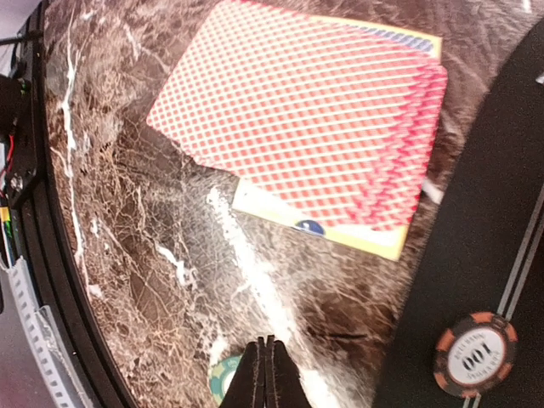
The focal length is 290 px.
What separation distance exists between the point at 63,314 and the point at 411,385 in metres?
0.231

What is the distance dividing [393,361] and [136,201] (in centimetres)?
15.3

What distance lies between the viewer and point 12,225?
8.46 inches

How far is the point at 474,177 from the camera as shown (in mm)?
97

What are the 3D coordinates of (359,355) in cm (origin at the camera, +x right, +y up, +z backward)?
(4.1, -6.5, -11.0)

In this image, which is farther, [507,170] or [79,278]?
[79,278]

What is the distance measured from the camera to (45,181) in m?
0.194

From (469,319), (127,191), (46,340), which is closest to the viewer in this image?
(469,319)

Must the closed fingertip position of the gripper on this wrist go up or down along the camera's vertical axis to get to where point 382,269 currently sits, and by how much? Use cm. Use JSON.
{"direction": "up", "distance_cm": 2.5}

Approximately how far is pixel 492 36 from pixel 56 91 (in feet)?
1.041

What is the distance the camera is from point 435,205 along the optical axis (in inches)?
4.12

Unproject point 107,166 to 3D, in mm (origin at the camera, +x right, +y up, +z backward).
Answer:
(-99, 24, -165)

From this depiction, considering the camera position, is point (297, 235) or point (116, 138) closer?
point (297, 235)

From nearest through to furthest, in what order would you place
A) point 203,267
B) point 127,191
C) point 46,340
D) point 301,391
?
point 301,391 → point 203,267 → point 127,191 → point 46,340

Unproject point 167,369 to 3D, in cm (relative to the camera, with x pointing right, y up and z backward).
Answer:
(-5.5, -9.3, -14.1)

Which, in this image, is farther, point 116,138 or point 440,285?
point 116,138

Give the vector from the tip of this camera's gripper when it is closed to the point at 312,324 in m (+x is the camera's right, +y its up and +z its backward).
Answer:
(0.020, 0.000, -0.024)

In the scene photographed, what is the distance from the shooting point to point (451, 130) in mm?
104

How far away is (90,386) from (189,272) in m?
0.141

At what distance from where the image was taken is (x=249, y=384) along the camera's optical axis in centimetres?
6.4

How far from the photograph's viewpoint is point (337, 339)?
0.113 metres

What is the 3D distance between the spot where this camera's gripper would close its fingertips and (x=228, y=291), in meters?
0.043

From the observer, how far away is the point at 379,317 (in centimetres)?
10.9

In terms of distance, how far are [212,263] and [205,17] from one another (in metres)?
0.144

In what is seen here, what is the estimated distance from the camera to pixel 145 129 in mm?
157

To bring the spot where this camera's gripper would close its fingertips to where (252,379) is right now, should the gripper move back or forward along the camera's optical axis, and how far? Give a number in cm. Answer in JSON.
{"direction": "back", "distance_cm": 2.7}

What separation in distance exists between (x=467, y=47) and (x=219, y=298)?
171 mm
